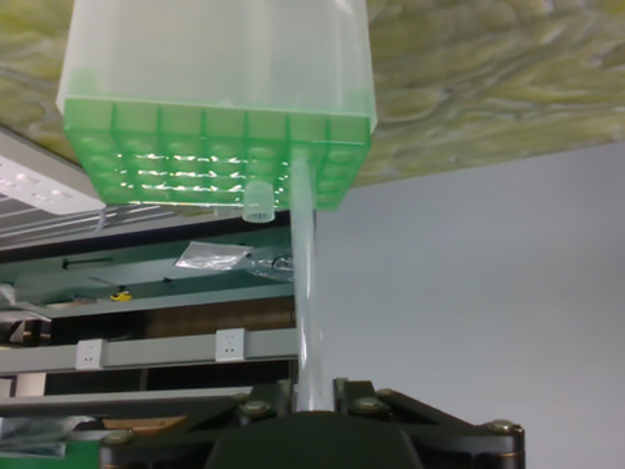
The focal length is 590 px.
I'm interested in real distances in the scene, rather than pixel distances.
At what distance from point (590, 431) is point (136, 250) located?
93.7cm

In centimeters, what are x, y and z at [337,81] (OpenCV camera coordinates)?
(1.1, -6.5, 25.0)

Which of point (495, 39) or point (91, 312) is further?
point (91, 312)

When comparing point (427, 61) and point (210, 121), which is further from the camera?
point (427, 61)

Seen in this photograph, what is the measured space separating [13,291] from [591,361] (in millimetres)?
1392

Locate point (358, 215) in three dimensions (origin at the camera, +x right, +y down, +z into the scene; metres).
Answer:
(0.064, -0.026, 0.808)

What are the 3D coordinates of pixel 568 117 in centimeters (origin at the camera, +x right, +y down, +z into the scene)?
(22.3, -10.2, 51.0)

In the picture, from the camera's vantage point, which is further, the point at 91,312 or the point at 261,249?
the point at 91,312

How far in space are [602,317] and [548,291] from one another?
0.063 m

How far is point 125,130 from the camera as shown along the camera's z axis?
22.8 cm

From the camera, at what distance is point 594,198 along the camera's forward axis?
0.705 m

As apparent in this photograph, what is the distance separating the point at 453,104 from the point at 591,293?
336 mm

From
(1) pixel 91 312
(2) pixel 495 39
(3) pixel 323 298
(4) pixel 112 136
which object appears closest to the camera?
(4) pixel 112 136

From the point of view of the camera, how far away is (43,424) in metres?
1.785

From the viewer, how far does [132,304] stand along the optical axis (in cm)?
183.2

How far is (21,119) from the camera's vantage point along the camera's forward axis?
498mm

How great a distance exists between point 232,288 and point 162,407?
353mm

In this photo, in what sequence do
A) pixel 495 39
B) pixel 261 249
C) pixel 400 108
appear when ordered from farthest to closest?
pixel 261 249 → pixel 400 108 → pixel 495 39

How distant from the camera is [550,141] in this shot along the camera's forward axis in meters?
0.553

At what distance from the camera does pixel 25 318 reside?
2023 mm

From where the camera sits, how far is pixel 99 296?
1.692 meters

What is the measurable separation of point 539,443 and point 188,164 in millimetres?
580

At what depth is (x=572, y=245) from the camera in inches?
27.63
